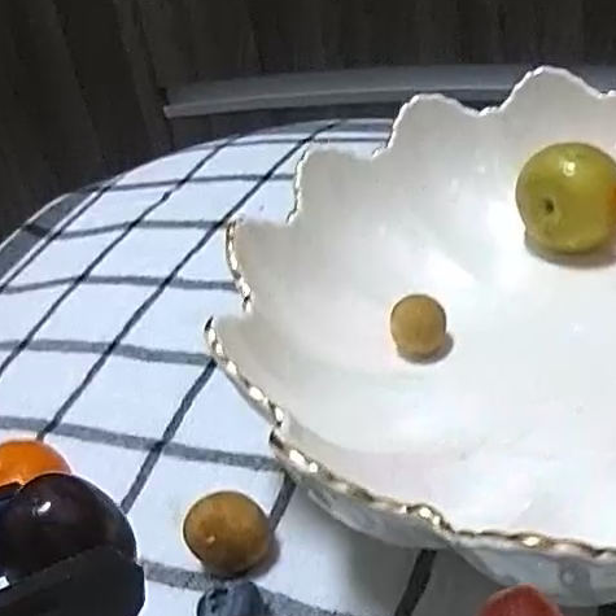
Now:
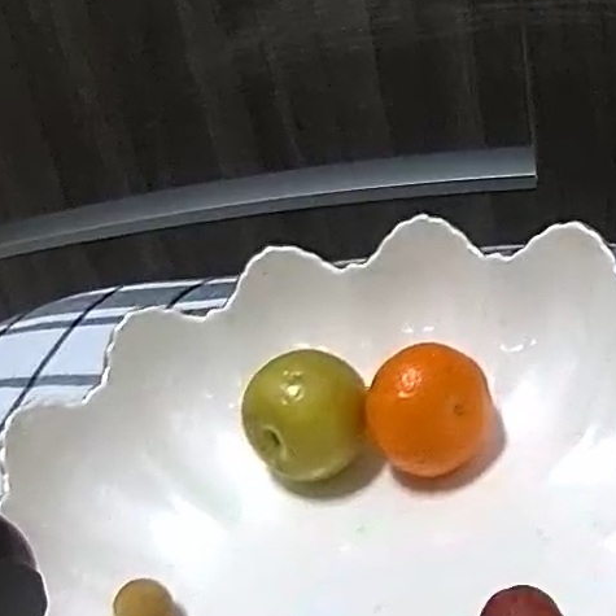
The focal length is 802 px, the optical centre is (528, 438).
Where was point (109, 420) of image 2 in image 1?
[385, 179]
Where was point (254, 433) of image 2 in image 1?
[529, 200]
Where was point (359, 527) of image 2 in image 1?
[612, 287]
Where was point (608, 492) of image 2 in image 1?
out of view
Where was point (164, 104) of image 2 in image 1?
out of view
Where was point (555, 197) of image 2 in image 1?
out of view
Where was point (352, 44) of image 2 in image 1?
out of view
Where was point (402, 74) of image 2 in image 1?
out of view
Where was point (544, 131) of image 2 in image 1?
out of view
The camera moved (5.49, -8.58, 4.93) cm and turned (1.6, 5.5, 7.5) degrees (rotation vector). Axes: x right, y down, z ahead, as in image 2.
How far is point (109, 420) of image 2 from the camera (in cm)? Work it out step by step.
In image 1: (385, 179)
Lens distortion: too large to triangulate
Depth ≈ 27.3 cm
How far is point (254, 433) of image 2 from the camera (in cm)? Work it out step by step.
In image 1: (529, 200)
Lens distortion: too large to triangulate
Depth ≈ 27.6 cm
